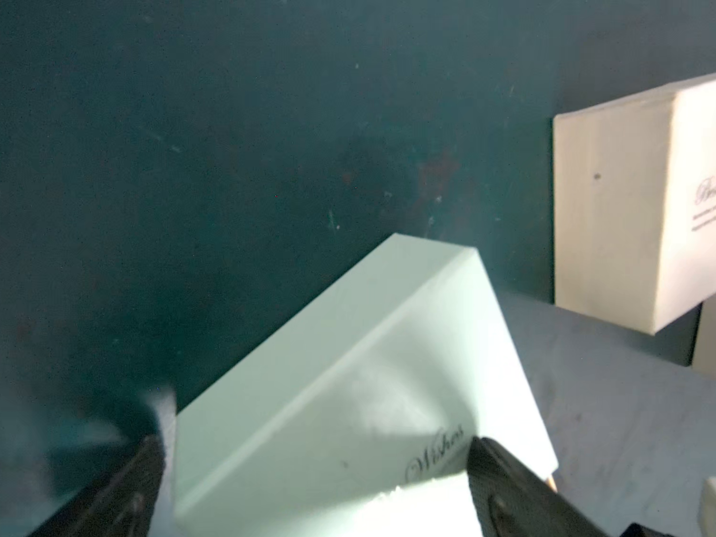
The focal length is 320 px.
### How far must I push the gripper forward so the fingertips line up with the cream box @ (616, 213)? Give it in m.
0.05 m

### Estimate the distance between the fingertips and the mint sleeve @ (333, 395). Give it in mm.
31 mm

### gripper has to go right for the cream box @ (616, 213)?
yep

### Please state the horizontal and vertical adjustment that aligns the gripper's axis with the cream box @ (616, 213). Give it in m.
0.11 m right, 0.06 m up

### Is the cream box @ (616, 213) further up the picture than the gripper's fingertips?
yep

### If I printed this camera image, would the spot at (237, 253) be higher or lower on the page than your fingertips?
higher

